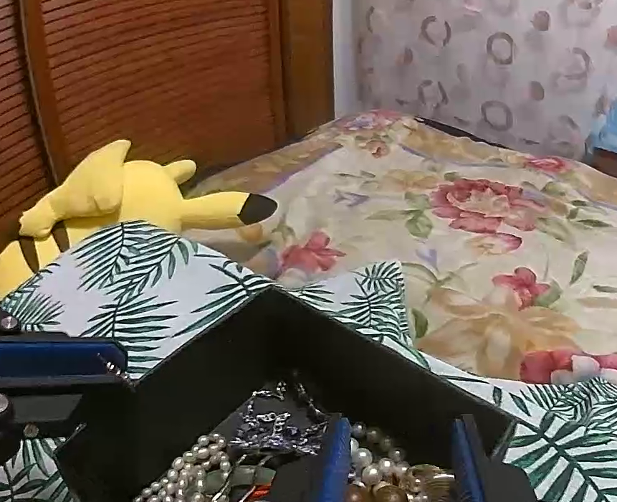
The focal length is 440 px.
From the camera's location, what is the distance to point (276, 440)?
0.595 feet

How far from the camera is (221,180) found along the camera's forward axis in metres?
1.025

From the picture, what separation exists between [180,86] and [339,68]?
4.681ft

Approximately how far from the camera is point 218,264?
0.328m

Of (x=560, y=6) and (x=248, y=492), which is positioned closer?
(x=248, y=492)

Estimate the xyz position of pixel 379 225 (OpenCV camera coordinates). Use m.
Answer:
(0.145, -0.053, 0.906)

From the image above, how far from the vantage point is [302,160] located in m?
1.138

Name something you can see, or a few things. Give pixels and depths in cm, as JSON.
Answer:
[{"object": "black open box", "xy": [332, 353], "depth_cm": 18.6}, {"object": "yellow plush toy", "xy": [117, 195], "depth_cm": 65.7}]

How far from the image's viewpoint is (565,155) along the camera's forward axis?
1686 mm

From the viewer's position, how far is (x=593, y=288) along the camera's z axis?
2.209 ft

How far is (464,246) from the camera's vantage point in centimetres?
81.2

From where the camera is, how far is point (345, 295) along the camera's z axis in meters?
0.645

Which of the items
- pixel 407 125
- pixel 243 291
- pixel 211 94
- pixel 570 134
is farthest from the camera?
pixel 570 134

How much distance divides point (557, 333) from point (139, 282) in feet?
1.860

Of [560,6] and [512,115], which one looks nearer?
[560,6]

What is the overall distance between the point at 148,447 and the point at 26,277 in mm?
550

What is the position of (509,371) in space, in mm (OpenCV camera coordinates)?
(266, 159, 531)

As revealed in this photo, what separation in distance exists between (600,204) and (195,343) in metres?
1.072
